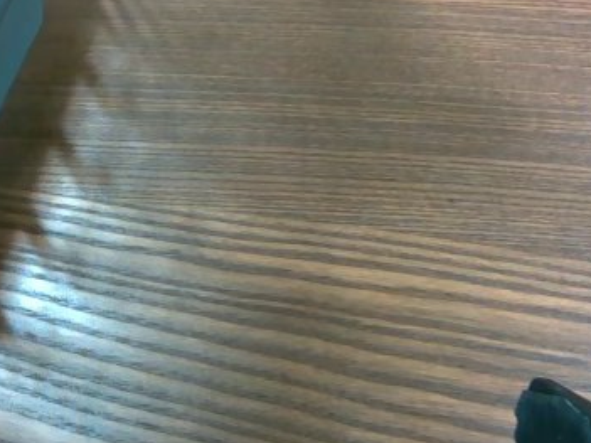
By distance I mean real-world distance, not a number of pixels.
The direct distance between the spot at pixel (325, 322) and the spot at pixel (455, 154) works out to 8.5cm.
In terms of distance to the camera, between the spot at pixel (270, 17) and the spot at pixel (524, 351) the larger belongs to the spot at pixel (270, 17).
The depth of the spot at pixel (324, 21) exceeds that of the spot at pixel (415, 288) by 5.2cm.
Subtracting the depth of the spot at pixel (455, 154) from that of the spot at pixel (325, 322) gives -3.1cm.
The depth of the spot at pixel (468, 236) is 20.4cm.
